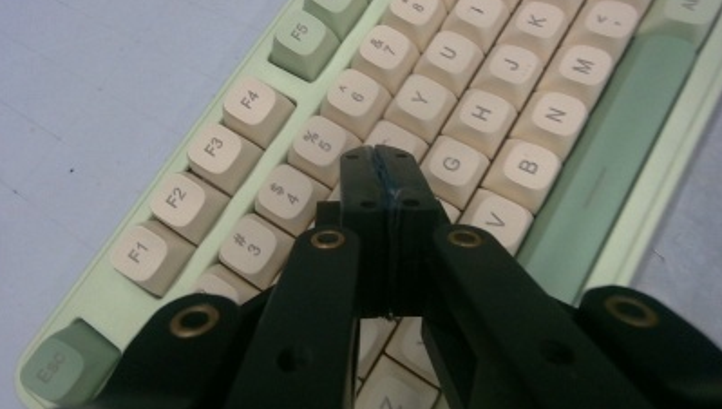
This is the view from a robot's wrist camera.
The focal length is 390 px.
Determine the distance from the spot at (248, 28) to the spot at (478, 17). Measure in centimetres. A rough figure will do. 11
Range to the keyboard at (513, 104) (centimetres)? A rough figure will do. 12
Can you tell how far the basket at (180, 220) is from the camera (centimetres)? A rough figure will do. Not in view.
